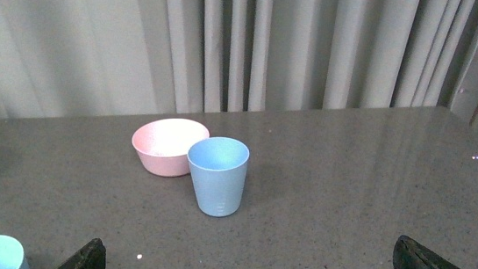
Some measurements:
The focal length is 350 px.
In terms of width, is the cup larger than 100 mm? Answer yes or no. No.
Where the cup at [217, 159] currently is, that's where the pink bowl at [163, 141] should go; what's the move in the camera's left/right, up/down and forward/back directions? Right by 91 mm, down by 32 mm, back by 115 mm.
